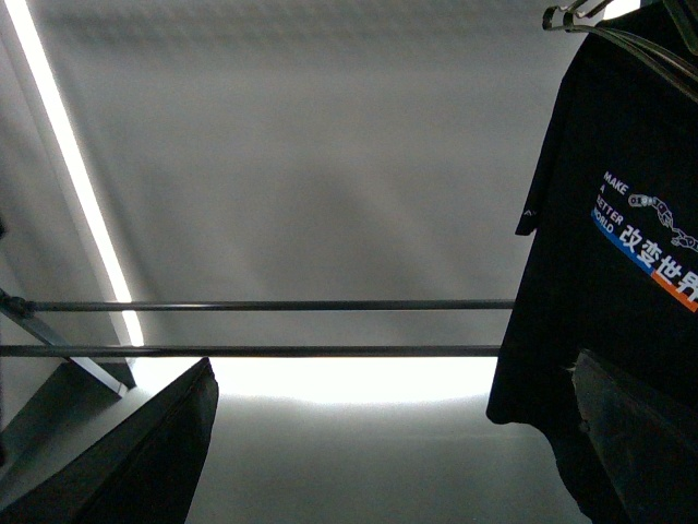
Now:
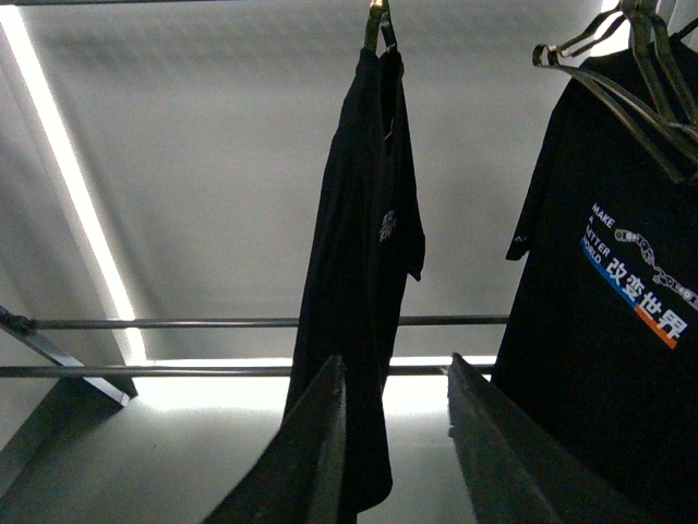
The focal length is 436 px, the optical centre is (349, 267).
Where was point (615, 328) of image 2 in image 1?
[628, 297]
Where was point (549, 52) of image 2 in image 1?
[563, 13]
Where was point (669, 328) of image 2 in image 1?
[690, 290]
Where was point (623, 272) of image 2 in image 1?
[638, 238]
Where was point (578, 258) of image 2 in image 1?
[589, 229]
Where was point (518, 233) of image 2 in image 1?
[528, 207]
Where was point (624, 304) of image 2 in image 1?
[639, 271]
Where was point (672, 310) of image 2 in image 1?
[693, 272]
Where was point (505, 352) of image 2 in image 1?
[514, 331]
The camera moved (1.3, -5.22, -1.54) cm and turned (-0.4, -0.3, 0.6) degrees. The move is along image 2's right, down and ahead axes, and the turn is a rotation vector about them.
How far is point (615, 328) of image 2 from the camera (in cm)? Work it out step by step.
In image 1: (628, 297)
Lens distortion: small
Corrected for the turn = (628, 297) rotated by (0.4, 0.3, -0.6) degrees = (631, 291)
Shift in y = 291 − 328 = -37 px
Pixels from centre = 291 − 267 = 24 px
Depth = (focal length × move down − pixels from centre × move ahead) ÷ shift = (436 × (-5.22) − 24 × (-1.54)) ÷ (-37) = (-2275.92 − (-36.96)) ÷ (-37) = -2238.96 ÷ (-37) = 60.5 cm
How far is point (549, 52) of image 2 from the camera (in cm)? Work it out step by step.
In image 1: (563, 13)
Lens distortion: small
Corrected for the turn = (563, 13) rotated by (0.4, 0.3, -0.6) degrees = (564, 6)
Shift in y = 6 − 52 = -46 px
Pixels from centre = 6 − 267 = -261 px
Depth = (focal length × move down − pixels from centre × move ahead) ÷ shift = (436 × (-5.22) − (-261) × (-1.54)) ÷ (-46) = (-2275.92 − 401.94) ÷ (-46) = -2677.86 ÷ (-46) = 58.2 cm
